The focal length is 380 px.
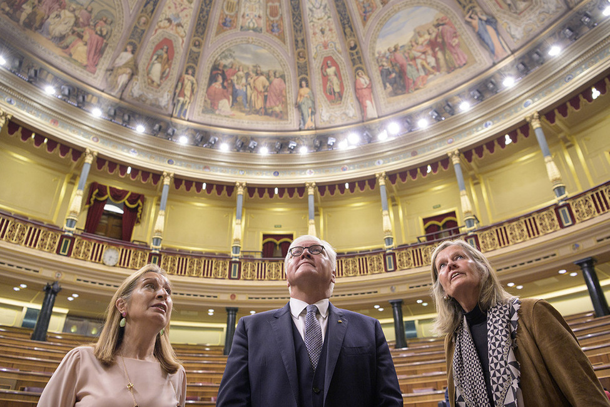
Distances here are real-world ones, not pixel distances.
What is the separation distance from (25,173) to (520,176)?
15529 mm

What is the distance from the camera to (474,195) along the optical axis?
1279cm

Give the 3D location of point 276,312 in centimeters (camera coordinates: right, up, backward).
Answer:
(-15, -58, -200)

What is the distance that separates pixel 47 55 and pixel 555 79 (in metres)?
14.6

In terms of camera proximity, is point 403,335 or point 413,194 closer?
point 403,335

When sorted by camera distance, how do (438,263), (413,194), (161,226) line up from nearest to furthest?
(438,263)
(161,226)
(413,194)

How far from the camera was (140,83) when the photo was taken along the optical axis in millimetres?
13125

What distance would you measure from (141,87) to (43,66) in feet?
9.33

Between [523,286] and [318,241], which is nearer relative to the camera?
[318,241]

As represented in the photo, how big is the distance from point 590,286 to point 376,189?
7.29 meters

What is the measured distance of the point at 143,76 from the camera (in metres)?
13.2

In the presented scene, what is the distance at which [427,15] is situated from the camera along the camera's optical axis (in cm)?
1307

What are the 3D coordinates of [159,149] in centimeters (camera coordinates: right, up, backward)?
(-495, 181, -1282)

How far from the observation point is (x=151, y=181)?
13.3m

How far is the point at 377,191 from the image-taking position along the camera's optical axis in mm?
14148

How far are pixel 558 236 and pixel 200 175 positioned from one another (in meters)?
10.5

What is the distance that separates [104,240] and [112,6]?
781cm

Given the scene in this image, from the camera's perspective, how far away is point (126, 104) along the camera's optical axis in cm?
1276

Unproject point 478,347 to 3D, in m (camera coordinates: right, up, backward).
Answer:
(0.85, -0.70, -1.84)

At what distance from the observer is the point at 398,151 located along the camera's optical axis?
42.2 feet

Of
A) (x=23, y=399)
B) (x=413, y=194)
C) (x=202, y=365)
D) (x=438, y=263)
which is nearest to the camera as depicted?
(x=438, y=263)

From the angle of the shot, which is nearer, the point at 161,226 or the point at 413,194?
the point at 161,226

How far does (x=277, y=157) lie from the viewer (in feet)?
45.5
